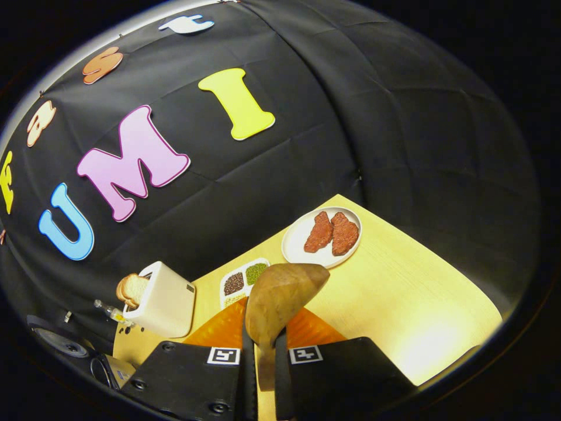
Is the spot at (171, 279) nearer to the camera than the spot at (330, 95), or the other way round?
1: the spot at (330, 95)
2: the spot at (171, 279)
2
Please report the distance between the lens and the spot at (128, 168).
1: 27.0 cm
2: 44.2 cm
2
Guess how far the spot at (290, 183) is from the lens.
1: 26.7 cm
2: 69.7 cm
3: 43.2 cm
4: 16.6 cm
2
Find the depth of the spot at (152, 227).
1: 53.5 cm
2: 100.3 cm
1
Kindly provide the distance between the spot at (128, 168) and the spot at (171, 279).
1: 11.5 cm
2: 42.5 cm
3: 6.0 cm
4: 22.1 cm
2
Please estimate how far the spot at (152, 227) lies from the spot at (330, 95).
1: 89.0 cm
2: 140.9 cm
1
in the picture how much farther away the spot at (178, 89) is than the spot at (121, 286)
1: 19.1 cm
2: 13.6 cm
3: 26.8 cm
2
